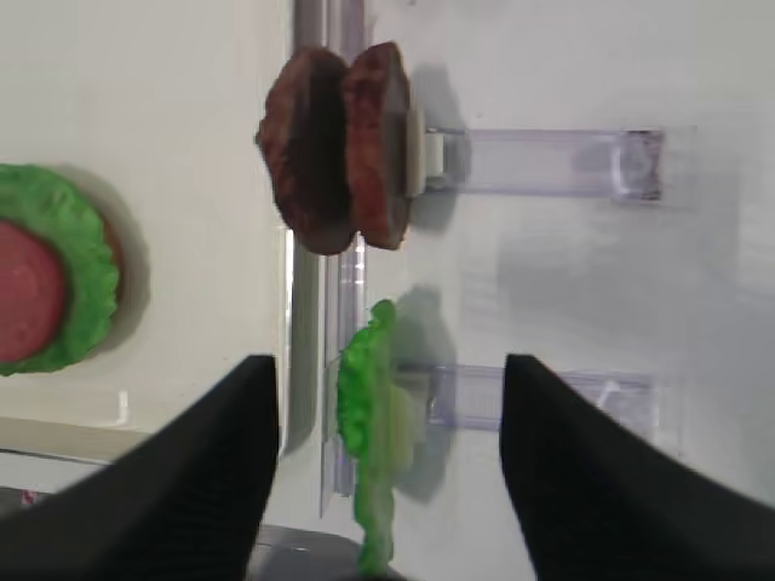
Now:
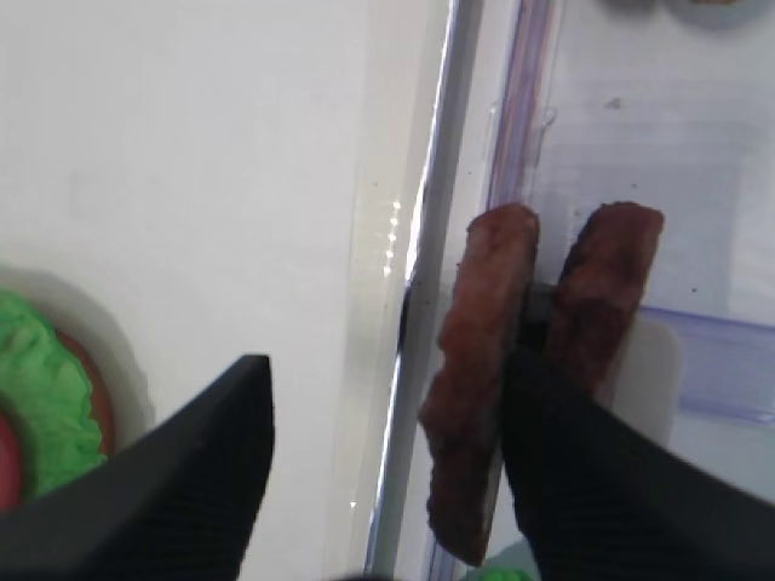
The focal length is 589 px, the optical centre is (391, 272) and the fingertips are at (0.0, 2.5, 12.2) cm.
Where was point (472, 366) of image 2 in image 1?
[277, 107]
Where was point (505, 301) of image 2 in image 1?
[295, 79]
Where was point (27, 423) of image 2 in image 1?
[64, 253]
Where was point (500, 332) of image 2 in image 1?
[293, 92]
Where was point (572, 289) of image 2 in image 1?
[351, 79]
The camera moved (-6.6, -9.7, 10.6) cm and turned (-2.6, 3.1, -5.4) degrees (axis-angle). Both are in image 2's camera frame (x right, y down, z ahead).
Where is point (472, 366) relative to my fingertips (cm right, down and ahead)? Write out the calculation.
Match in image 1: (277, 107)
Lens distortion: small
Corrected for the turn = (277, 107) rotated by (2.6, -3.1, 5.4) degrees = (260, 64)
Disparity in y = 64 − 366 = -302 px
Pixels from centre = 64 − 272 = -208 px
Depth = (focal length × move down − pixels from centre × move ahead) ÷ disparity = (589 × (-9.7) − (-208) × 10.6) ÷ (-302) = (-5713.3 − (-2204.8)) ÷ (-302) = -3508.5 ÷ (-302) = 11.6 cm
Right of the camera = (x − centre x) × depth ÷ focal length = (472 − 391) × 11.6 ÷ 589 = 1.6 cm
Down from the camera = (y − centre y) × depth ÷ focal length = (366 − 272) × 11.6 ÷ 589 = 1.9 cm
Offset = (right, down, depth) − fingertips = (1.6, 1.9, 11.6) − (0.0, 2.5, 12.2) = (1.6, -0.6, -0.6) cm
Is that point where the fingertips would close? yes
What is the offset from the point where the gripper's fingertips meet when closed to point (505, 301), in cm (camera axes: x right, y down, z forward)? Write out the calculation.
Match in image 1: (295, 79)
Lens distortion: small
Corrected for the turn = (295, 79) rotated by (2.6, -3.1, 5.4) degrees = (281, 37)
Disparity in y = 37 − 301 = -264 px
Pixels from centre = 37 − 272 = -235 px
Depth = (focal length × move down − pixels from centre × move ahead) ÷ disparity = (589 × (-9.7) − (-235) × 10.6) ÷ (-264) = (-5713.3 − (-2491)) ÷ (-264) = -3222.3 ÷ (-264) = 12.2 cm
Right of the camera = (x − centre x) × depth ÷ focal length = (505 − 391) × 12.2 ÷ 589 = 2.4 cm
Down from the camera = (y − centre y) × depth ÷ focal length = (301 − 272) × 12.2 ÷ 589 = 0.6 cm
Offset = (right, down, depth) − fingertips = (2.4, 0.6, 12.2) − (0.0, 2.5, 12.2) = (2.4, -1.9, 0.0) cm
Is that point where the fingertips would close? no
